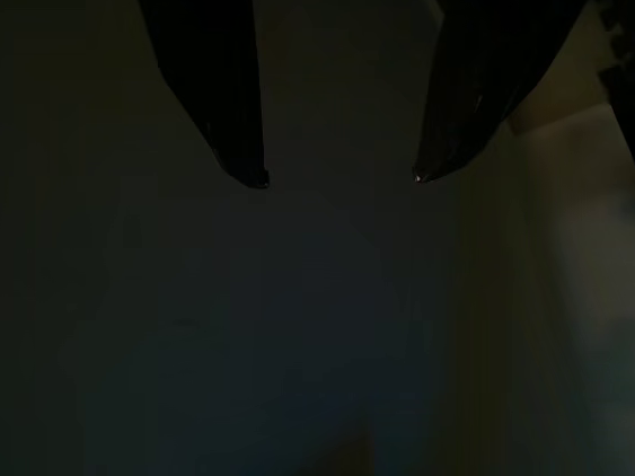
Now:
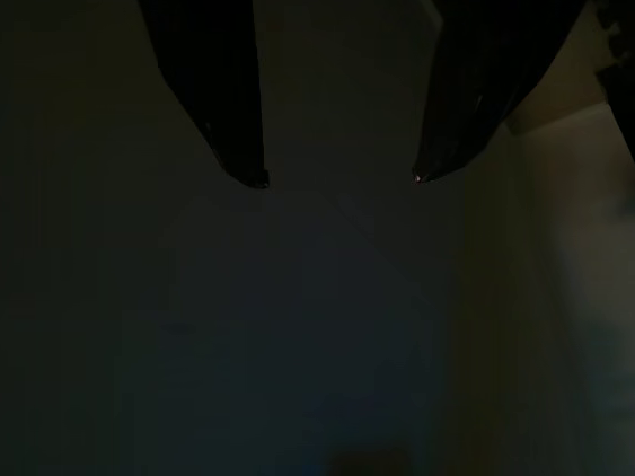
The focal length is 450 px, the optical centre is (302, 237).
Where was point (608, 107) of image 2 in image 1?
[610, 107]
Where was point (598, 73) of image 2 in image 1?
[600, 74]
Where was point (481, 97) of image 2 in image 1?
on the gripper
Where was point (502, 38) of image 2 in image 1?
on the gripper
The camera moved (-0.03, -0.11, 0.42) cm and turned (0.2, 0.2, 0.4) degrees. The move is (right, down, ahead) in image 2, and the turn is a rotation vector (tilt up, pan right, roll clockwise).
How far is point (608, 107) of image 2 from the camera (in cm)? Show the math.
Same point in image 1: (610, 107)
Lens distortion: small
Corrected for the turn = (610, 107) rotated by (-0.2, -0.2, -0.4) degrees = (606, 107)
Parallax in x = 606 - 608 = -2 px, too small to triangulate
Depth ≈ 89.5 cm
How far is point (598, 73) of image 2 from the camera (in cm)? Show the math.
Same point in image 1: (600, 74)
Lens distortion: small
Corrected for the turn = (600, 74) rotated by (-0.2, -0.2, -0.4) degrees = (596, 74)
Parallax in x = 596 - 598 = -2 px, too small to triangulate
Depth ≈ 88.3 cm
